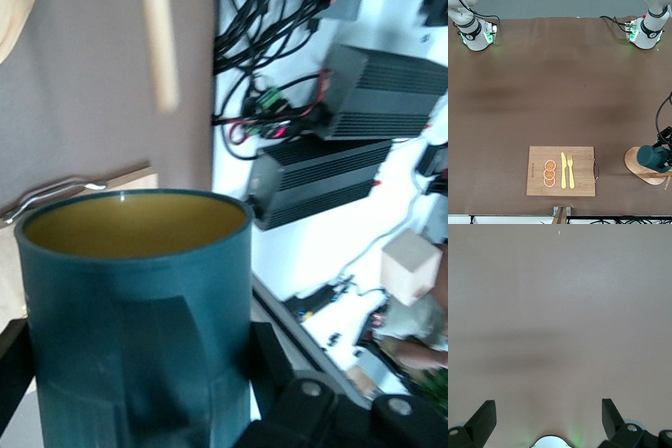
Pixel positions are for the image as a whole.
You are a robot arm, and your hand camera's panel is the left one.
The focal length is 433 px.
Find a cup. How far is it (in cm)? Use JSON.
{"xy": [137, 306], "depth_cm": 10.3}
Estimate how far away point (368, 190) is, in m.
0.739
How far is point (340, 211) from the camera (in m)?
0.867
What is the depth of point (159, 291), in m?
0.104
